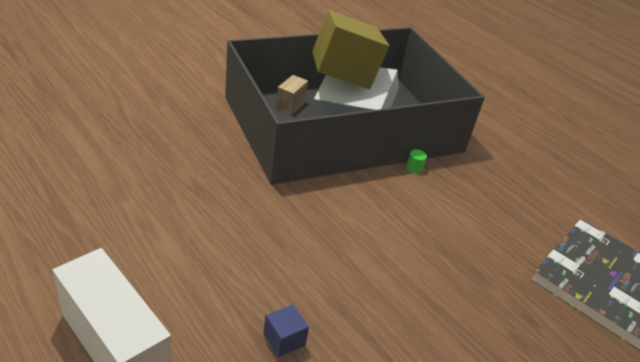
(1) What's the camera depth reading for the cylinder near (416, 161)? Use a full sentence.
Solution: The camera is separated from the cylinder near (416, 161) by 103.5 cm.
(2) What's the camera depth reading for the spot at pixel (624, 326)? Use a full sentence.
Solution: The camera is separated from the spot at pixel (624, 326) by 82.2 cm.
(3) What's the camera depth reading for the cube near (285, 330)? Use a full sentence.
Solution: The camera is separated from the cube near (285, 330) by 72.1 cm.
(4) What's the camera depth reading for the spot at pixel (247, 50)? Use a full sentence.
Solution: The camera is separated from the spot at pixel (247, 50) by 109.9 cm.
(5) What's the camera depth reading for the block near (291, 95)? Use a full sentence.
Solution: The camera is separated from the block near (291, 95) by 110.2 cm.
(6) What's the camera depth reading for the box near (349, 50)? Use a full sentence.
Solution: The camera is separated from the box near (349, 50) by 100.7 cm.
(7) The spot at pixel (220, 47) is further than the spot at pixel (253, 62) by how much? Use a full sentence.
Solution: Along the optical axis, the spot at pixel (220, 47) is offset behind the spot at pixel (253, 62) by 17.5 cm.
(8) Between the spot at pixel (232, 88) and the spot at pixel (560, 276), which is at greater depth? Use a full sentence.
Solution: Between the spot at pixel (232, 88) and the spot at pixel (560, 276), the one lying at greater depth is the spot at pixel (232, 88).
